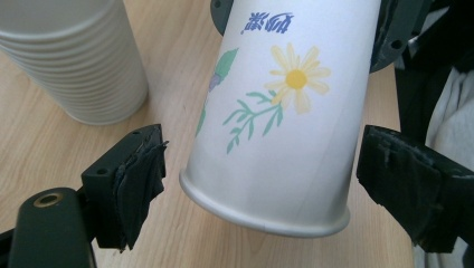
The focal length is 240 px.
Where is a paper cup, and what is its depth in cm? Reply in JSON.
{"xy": [265, 175], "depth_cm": 7.3}
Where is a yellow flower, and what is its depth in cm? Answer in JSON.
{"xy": [302, 73], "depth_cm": 7.0}
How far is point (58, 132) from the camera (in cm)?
19.3
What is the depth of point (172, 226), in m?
0.176
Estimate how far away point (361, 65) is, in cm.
8.6
